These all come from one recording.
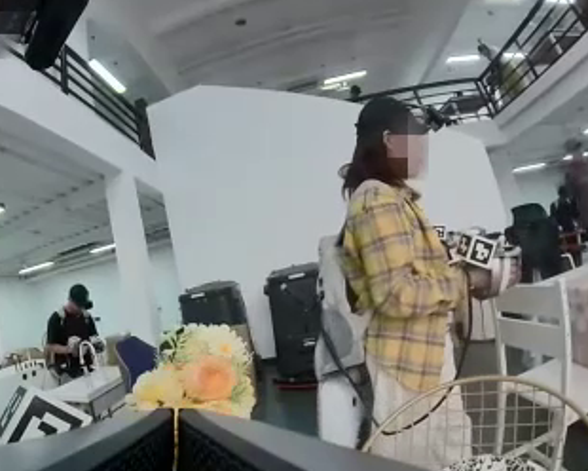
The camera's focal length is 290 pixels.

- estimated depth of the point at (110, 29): 3.2 meters
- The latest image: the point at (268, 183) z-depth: 3.3 meters
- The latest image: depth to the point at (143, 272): 2.4 meters
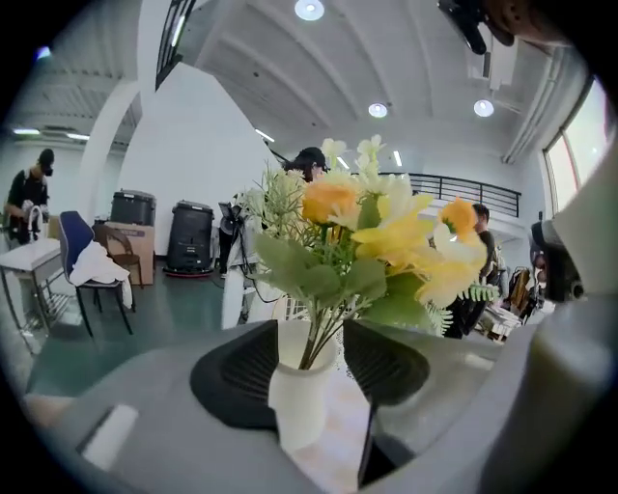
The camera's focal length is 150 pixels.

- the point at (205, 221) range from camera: 1.7 meters
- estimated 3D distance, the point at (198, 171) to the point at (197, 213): 1.1 meters
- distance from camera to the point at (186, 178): 1.9 meters
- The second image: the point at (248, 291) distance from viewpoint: 1.8 meters
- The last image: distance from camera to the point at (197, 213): 1.6 meters
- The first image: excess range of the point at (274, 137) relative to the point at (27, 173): 1.3 meters
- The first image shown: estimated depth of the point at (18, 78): 1.2 meters
